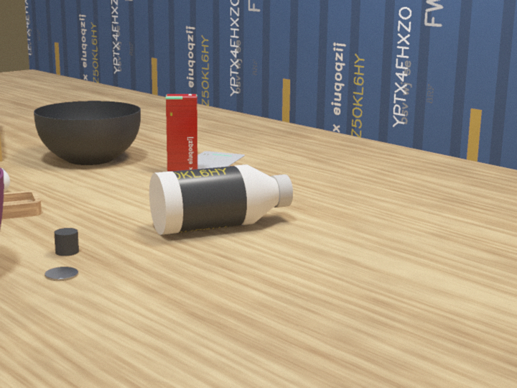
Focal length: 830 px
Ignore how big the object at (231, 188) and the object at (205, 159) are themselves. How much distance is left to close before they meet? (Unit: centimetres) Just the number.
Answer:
16.3
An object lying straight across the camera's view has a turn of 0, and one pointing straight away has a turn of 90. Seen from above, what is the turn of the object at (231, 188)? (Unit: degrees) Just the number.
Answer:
22
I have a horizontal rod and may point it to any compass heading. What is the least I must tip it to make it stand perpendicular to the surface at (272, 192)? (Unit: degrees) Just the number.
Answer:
12
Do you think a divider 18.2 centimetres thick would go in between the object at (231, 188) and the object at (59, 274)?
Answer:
No.
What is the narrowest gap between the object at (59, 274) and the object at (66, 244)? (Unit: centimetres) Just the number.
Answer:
2.8
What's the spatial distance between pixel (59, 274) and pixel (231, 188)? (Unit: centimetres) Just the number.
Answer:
17.1
